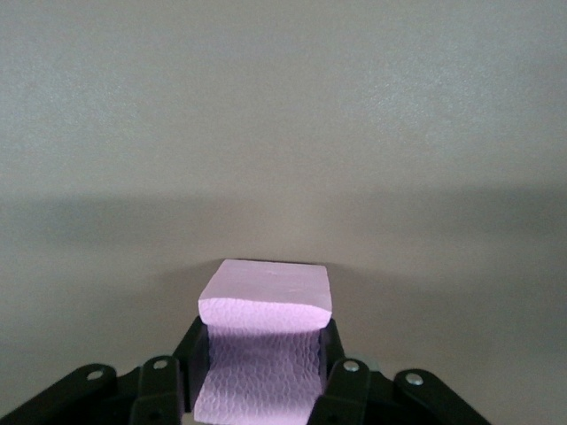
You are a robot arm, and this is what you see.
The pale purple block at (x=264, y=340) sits fourteen centimetres from the camera.
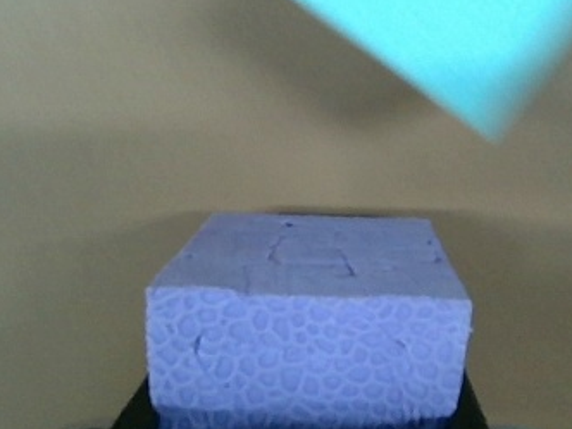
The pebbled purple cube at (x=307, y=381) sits thirteen centimetres from the camera.
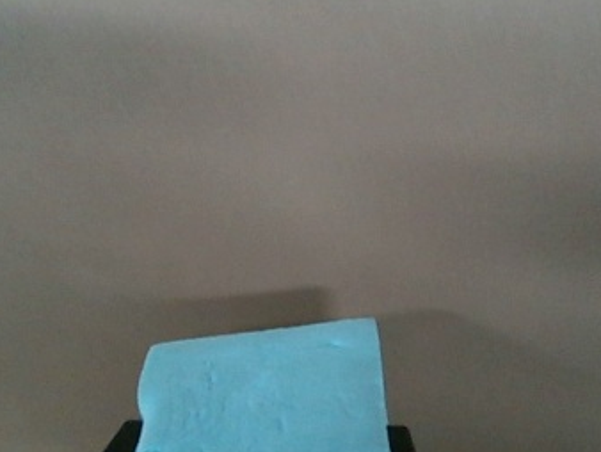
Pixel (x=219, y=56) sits nineteen centimetres from the camera.
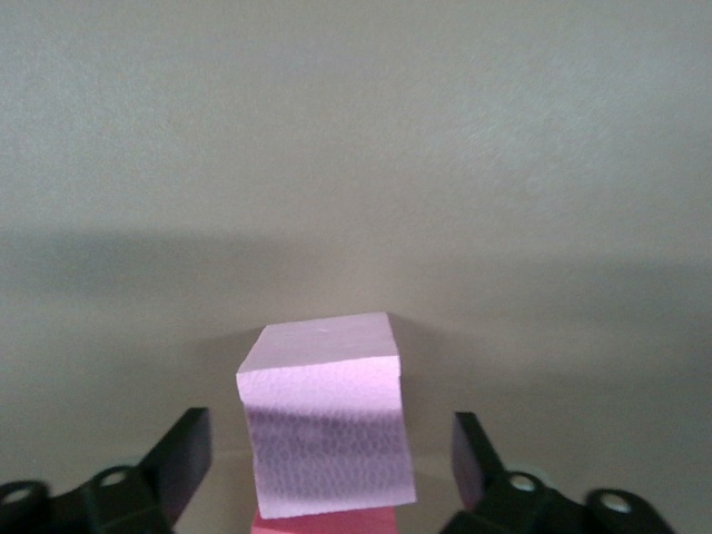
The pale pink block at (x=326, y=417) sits fourteen centimetres from the camera.
